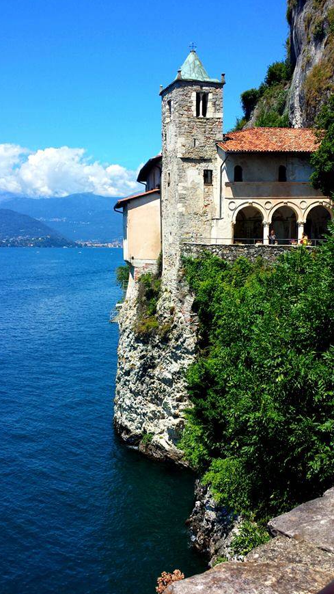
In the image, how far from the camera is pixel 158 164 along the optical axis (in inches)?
1733

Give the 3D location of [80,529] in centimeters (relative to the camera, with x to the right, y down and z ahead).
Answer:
(-486, 1311, 3022)

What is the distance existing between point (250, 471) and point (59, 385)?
32.2 m

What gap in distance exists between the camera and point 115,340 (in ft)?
232

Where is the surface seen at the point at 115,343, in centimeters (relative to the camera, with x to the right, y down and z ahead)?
(-671, 600, 6921)

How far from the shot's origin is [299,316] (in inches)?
755

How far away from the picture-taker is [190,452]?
28.8 meters

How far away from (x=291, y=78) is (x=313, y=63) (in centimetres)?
1236

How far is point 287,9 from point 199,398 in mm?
50534

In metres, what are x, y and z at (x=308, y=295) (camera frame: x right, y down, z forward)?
(5.07, -0.05, 19.17)

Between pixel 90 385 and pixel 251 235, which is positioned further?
pixel 90 385

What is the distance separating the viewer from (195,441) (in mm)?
28791

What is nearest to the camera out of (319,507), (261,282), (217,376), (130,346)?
(319,507)

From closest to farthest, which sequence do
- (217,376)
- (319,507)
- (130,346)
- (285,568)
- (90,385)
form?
(285,568) → (319,507) → (217,376) → (130,346) → (90,385)

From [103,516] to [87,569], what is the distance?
460cm

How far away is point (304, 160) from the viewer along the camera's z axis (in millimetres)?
39474

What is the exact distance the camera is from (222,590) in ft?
21.1

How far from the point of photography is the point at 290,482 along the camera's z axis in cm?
2037

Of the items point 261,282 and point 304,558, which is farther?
point 261,282

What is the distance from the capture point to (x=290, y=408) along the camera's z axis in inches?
708

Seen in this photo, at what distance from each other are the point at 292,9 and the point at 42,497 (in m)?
53.9

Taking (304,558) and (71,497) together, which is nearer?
(304,558)

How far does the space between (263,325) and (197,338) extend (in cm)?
1499
